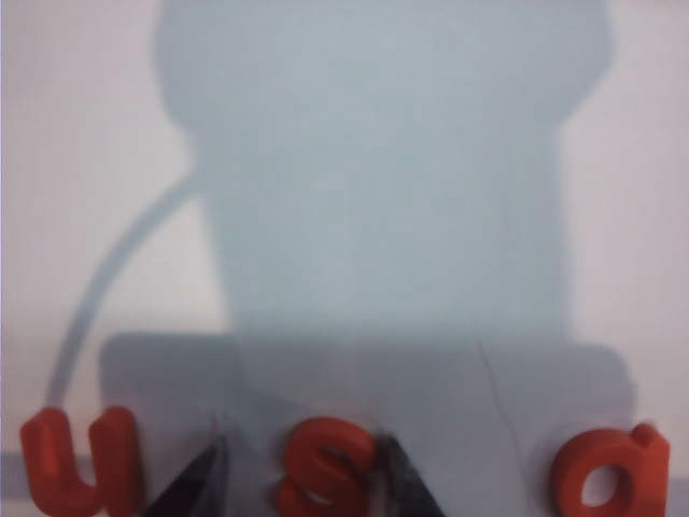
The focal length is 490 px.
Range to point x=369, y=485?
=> Estimated at 10.1cm.
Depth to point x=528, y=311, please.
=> 9.6cm.
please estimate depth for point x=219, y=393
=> Point x=219, y=393 sits about 10.2cm away.
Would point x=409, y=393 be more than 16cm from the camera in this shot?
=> nope
